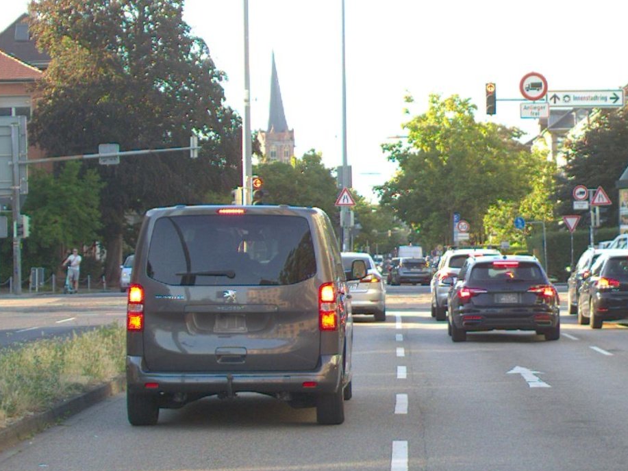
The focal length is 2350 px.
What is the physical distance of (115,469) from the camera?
16486mm

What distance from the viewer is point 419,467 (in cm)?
1651

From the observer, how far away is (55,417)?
65.0ft

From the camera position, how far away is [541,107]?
58495mm

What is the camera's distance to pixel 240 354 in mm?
19216

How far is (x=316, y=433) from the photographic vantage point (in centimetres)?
1968

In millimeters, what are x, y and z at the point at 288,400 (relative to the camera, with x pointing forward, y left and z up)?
(19921, 215, -1390)

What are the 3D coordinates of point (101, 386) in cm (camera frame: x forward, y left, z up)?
(2317, 209, -148)

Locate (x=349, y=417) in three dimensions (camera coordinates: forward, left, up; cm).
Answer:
(1965, -30, -152)

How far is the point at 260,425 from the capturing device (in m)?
20.5

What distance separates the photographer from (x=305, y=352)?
756 inches

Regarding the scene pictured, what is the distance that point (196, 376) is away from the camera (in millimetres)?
19216
